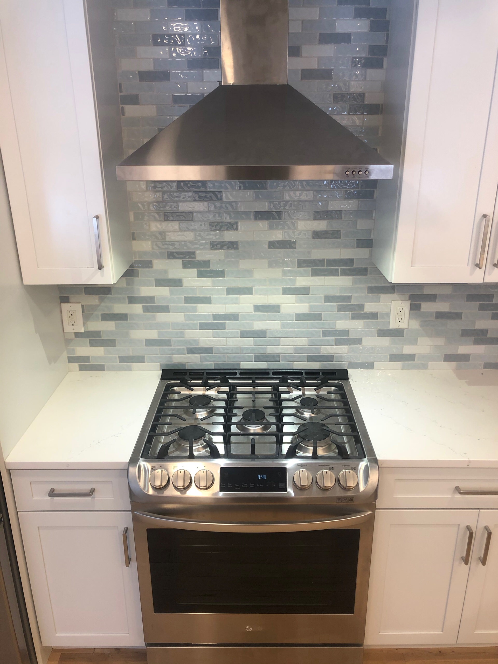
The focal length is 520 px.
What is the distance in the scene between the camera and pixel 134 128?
1969mm

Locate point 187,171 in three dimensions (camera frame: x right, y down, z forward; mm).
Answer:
(-177, -466, 1501)

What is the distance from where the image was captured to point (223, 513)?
5.47ft

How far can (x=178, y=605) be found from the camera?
1811 millimetres

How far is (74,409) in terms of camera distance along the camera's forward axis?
2.00 meters

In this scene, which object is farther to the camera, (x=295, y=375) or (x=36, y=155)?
(x=295, y=375)

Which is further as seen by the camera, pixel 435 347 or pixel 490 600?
pixel 435 347

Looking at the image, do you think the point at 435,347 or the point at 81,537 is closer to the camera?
the point at 81,537

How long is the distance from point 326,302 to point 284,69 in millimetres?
918

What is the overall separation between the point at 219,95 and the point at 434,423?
4.46ft

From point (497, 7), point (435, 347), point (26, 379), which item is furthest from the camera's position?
point (435, 347)

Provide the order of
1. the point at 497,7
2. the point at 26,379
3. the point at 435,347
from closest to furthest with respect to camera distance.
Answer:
the point at 497,7 → the point at 26,379 → the point at 435,347

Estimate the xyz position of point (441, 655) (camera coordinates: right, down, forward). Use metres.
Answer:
(0.77, 1.29, 2.07)

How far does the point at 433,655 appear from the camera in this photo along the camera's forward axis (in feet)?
6.77

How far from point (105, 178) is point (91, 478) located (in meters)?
1.01

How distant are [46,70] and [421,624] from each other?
2.30 metres

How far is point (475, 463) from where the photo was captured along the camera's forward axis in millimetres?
1707

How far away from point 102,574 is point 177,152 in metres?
1.47

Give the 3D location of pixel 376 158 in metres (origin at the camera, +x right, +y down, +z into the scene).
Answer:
(0.38, -0.51, 1.53)

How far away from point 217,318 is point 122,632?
126 centimetres

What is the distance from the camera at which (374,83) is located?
192 centimetres

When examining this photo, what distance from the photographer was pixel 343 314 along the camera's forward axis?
2.20 m

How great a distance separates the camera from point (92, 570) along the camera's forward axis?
184 cm
